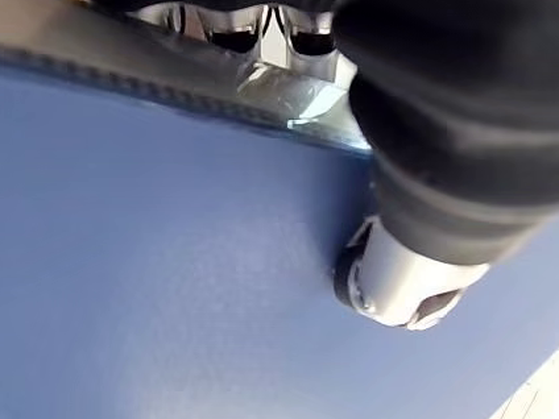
Of the spot at (205,220) and the spot at (444,347), which is a longer way from the camera?
Probably the spot at (444,347).
Of the blue cover at pixel (121,282) and the spot at (545,294), which is a longer way from the camera?
Probably the spot at (545,294).
Of the spot at (505,174) and the spot at (187,306), which is a longer way from the camera?
Probably the spot at (187,306).
How far into the scene is the spot at (216,210), counting from the camera? Give it in cm. Round it.
9 cm or so.
Measure the spot at (505,174) to the blue cover at pixel (121,282), straight line. Give it in cm. Round it.
Best guess: 8 cm.
Is the spot at (338,166) more distant from the camera than 20 cm?
no
